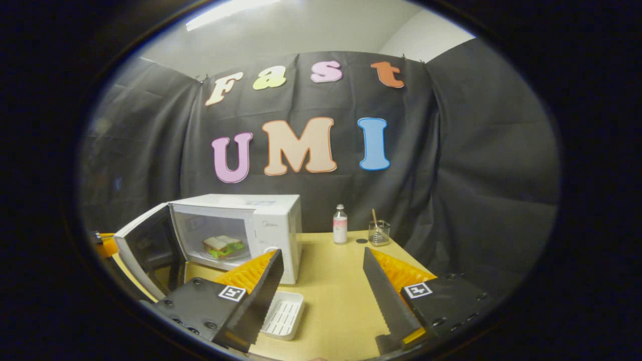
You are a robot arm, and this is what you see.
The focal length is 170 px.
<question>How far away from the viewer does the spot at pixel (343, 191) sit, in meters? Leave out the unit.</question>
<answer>0.774</answer>
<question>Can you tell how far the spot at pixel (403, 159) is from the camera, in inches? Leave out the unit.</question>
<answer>29.3</answer>
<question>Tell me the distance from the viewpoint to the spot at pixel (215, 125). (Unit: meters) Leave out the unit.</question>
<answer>0.789</answer>
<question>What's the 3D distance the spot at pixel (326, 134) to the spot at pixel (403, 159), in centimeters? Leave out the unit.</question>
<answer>41.7</answer>
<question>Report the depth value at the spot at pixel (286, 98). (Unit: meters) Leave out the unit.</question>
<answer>0.756</answer>
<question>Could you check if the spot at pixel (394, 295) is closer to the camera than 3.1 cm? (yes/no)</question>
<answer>no</answer>
